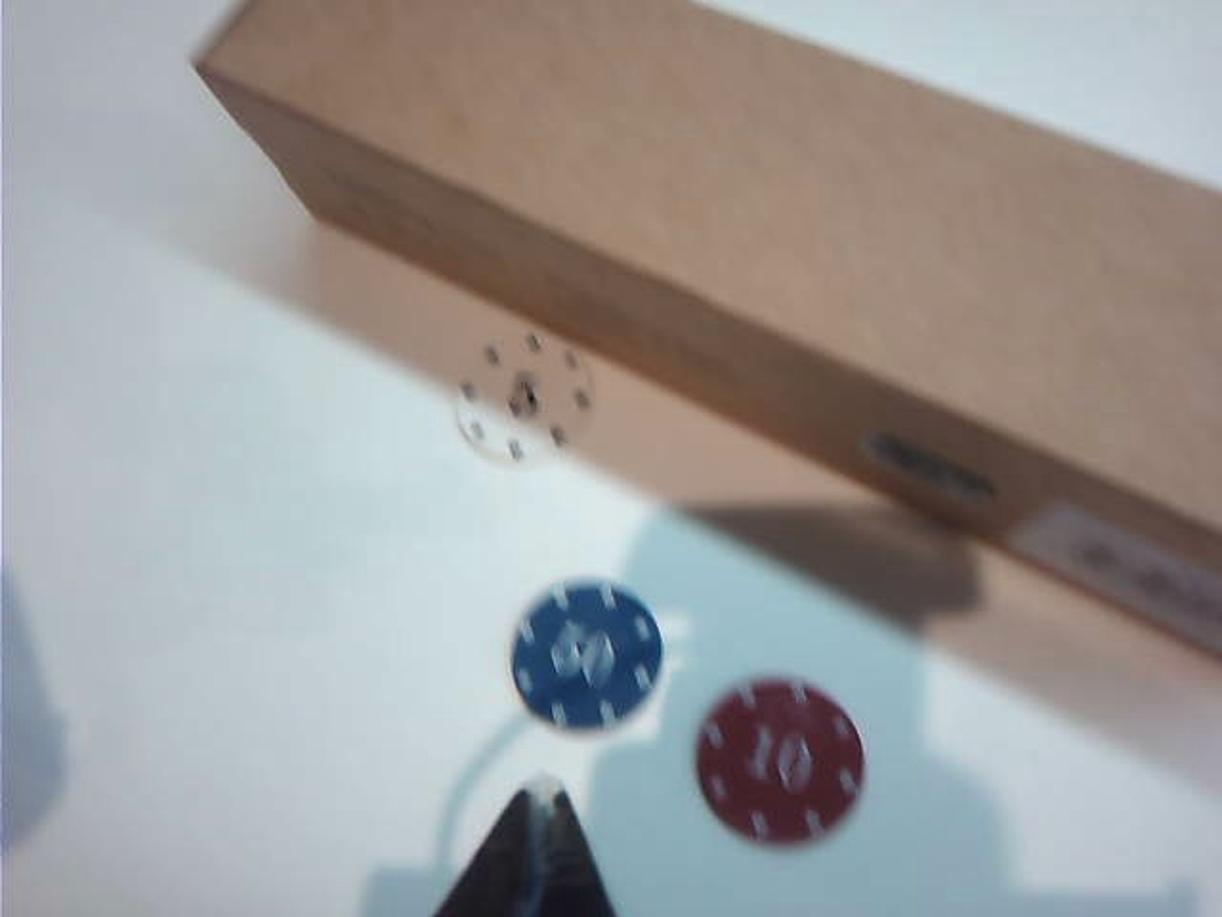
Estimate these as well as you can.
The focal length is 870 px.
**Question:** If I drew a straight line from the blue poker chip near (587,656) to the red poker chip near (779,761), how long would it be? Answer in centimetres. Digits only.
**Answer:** 5.3

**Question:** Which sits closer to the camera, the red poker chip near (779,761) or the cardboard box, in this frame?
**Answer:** cardboard box

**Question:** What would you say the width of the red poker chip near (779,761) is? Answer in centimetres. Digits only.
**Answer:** 3.9

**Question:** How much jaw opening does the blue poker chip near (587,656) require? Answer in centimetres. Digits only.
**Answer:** 3.8

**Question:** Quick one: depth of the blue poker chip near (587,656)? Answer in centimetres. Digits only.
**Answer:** 22.1

